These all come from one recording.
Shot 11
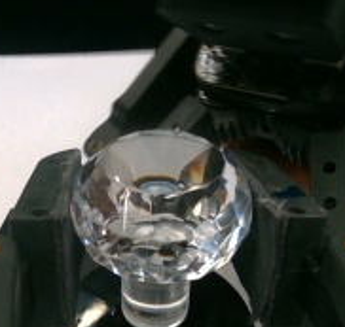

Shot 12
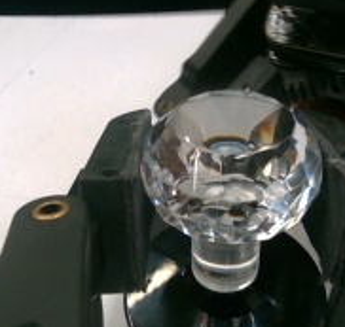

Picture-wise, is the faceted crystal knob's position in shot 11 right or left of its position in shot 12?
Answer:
left
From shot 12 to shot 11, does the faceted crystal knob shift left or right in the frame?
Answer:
left
